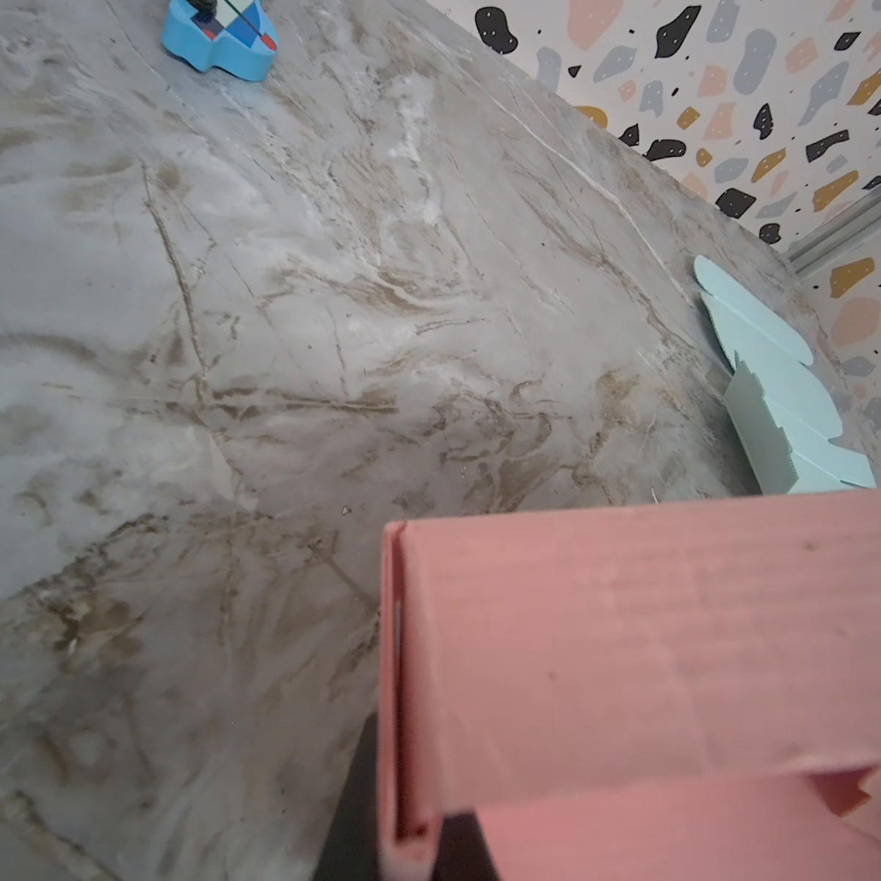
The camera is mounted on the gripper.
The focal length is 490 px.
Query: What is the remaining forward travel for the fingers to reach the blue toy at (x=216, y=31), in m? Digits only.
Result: 0.225
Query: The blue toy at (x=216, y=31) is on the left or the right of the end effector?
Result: left
